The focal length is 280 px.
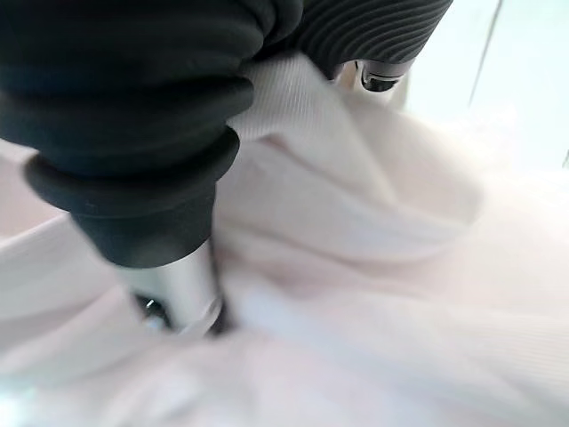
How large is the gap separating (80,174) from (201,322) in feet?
0.248

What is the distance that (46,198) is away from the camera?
0.231 feet

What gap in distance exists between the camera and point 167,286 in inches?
4.03

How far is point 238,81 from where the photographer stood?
2.53 inches

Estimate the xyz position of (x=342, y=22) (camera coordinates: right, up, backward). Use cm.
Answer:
(1.8, 5.2, -7.2)

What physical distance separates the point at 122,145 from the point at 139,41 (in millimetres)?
20

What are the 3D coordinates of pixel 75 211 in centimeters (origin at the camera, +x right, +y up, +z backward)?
(-4.9, 0.4, -7.0)

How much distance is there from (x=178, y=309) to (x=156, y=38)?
9.4 cm

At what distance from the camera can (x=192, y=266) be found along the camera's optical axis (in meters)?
0.100

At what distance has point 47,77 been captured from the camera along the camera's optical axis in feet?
0.159

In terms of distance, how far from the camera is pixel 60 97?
5.1cm

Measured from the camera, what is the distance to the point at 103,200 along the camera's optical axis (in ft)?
0.219

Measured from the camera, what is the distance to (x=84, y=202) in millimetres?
67

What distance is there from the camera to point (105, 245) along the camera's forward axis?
8.4 centimetres

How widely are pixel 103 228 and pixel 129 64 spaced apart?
48 mm

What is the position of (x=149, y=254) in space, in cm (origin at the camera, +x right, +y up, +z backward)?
(-3.9, -0.9, -8.8)

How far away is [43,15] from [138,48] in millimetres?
14
